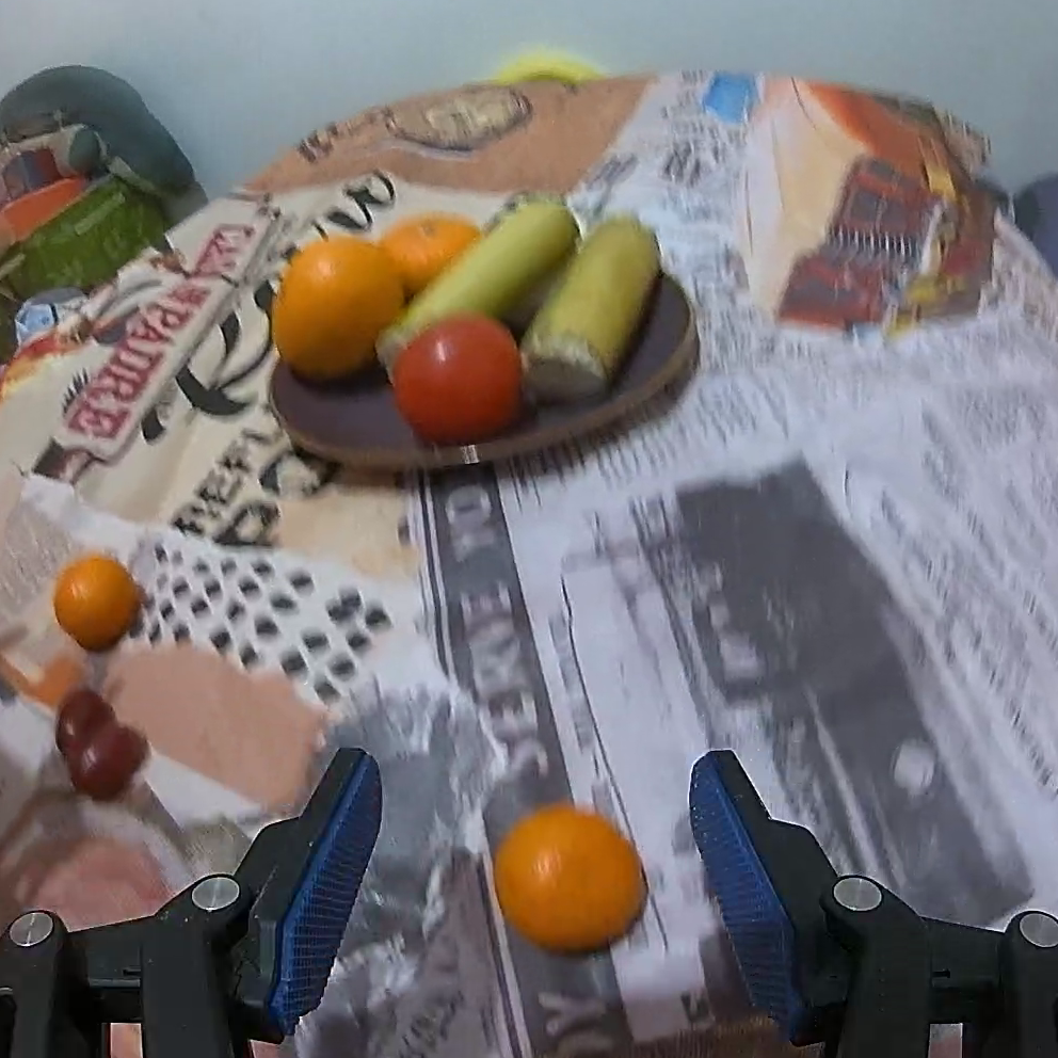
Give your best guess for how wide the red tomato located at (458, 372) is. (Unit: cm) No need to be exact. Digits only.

5

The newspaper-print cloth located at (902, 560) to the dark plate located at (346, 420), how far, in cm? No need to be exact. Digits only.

22

